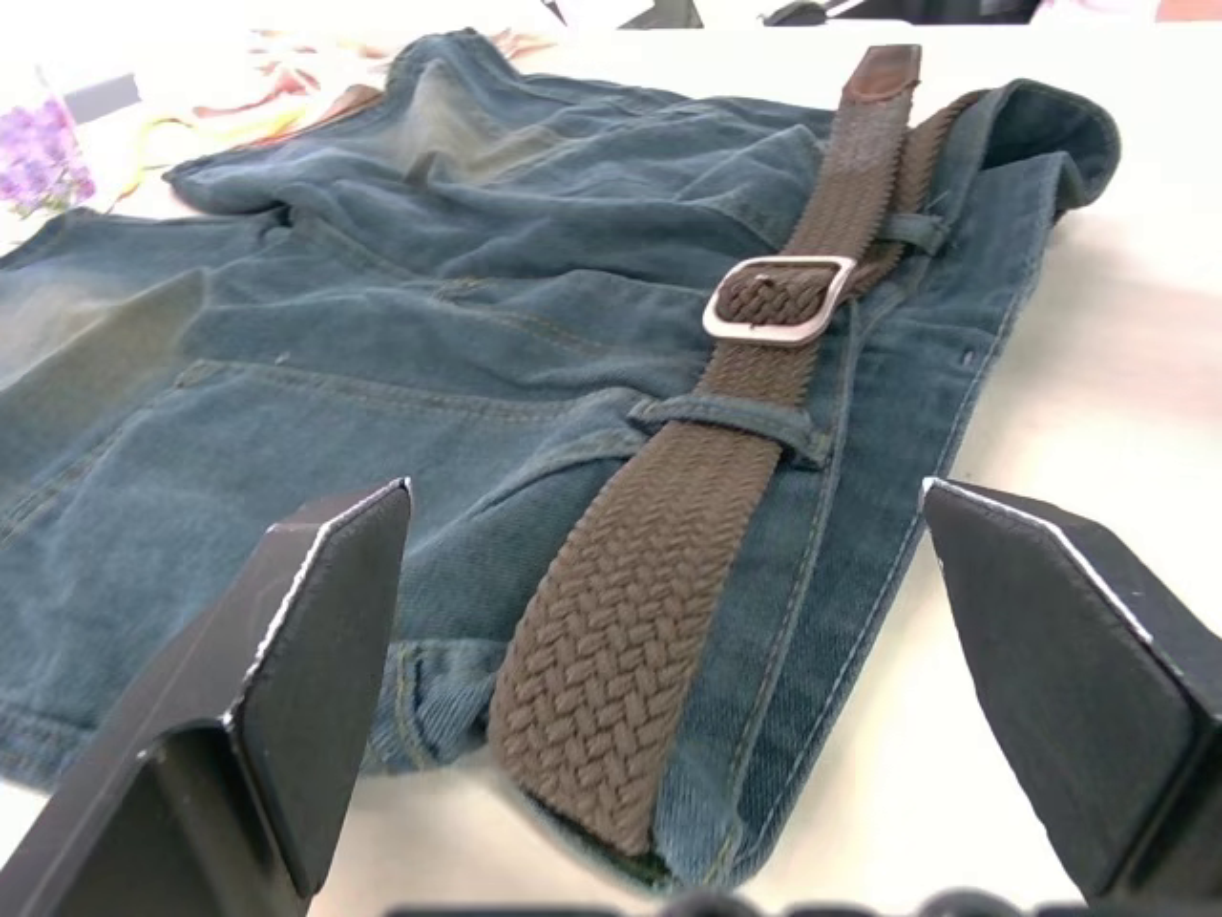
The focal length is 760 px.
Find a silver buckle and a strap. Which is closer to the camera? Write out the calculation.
Silver buckle: at (787, 335), depth ≈ 22.4 cm
Strap: at (608, 640), depth ≈ 14.2 cm
Comparison: 14.2 < 22.4
Closer to the camera: strap
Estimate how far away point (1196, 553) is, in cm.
17.0
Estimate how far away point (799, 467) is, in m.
0.191
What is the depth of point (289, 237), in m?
0.348
